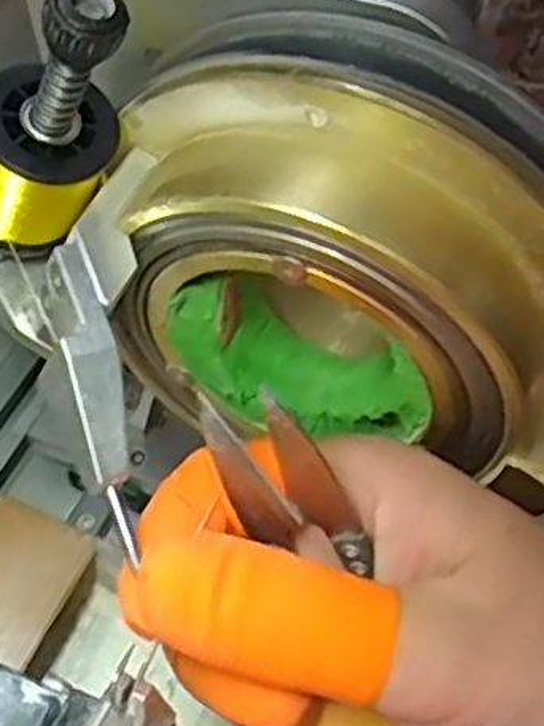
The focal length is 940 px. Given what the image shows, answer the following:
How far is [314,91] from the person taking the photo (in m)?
0.163

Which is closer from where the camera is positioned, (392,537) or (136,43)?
(392,537)

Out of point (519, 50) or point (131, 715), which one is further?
point (519, 50)

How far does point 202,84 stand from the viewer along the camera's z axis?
17.4 cm

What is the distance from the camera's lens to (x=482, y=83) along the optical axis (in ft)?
0.555

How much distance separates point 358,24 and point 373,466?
0.085m

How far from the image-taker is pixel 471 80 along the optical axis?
0.554 feet

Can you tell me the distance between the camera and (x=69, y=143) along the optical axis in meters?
0.179

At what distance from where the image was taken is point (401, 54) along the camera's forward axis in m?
0.170

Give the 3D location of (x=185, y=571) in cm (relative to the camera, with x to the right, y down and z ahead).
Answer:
(-1.4, 3.4, 16.4)

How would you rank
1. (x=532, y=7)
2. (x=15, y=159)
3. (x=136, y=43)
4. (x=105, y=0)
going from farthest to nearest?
(x=532, y=7)
(x=136, y=43)
(x=15, y=159)
(x=105, y=0)

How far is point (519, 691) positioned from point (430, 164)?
0.296ft

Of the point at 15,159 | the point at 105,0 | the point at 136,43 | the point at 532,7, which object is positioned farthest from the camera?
the point at 532,7

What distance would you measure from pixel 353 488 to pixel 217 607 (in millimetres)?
35

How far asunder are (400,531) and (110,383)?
60 millimetres

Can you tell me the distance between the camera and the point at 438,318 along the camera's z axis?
0.551 feet

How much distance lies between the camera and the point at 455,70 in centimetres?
16.9

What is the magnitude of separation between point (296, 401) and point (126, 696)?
3.11 inches

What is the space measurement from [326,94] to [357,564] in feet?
0.284

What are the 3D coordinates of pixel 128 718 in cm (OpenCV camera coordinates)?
(-2.3, 5.7, 16.0)

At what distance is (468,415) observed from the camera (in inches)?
7.37

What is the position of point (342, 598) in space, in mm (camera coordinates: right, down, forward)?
(12, 40, 168)
